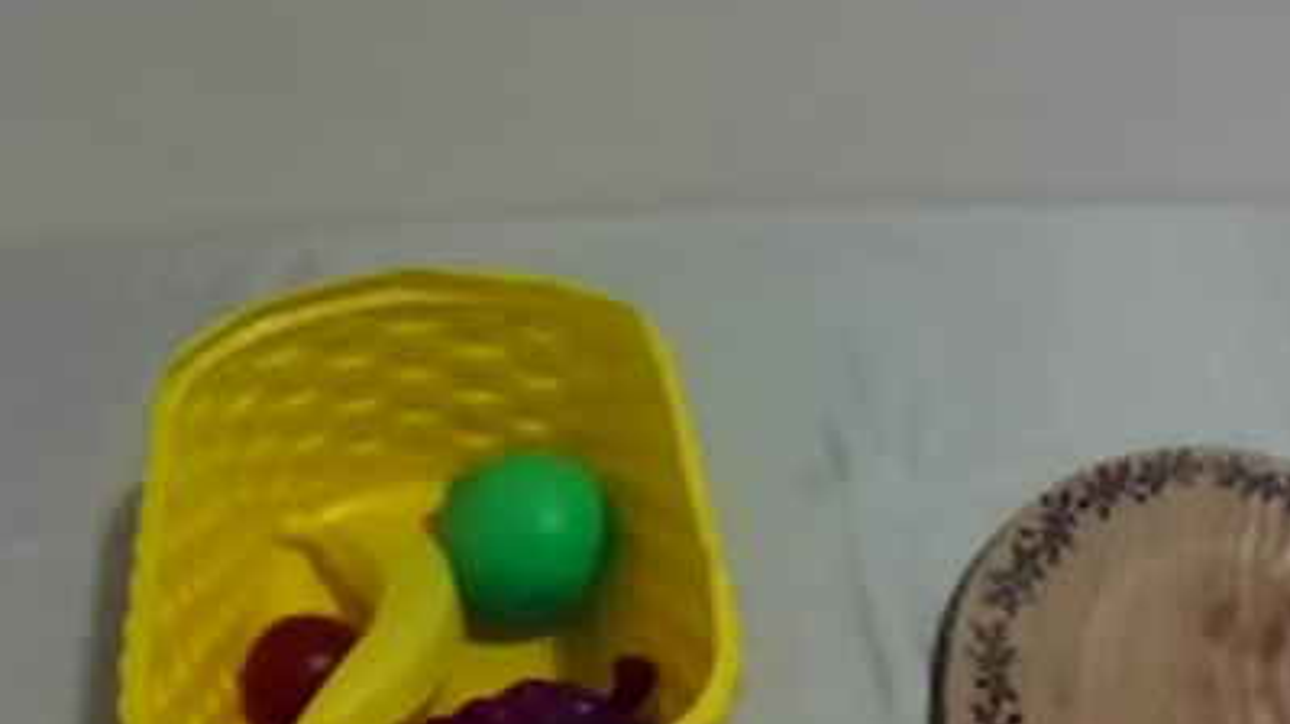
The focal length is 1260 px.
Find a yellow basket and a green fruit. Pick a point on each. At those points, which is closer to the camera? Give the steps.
Yellow basket: at (198, 683), depth ≈ 40.2 cm
Green fruit: at (525, 534), depth ≈ 44.8 cm
Depths: 40.2 < 44.8
Answer: yellow basket
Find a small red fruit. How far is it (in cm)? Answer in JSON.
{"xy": [286, 670], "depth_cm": 42.6}
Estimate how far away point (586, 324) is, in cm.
46.5
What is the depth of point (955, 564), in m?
0.503
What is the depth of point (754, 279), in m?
0.626
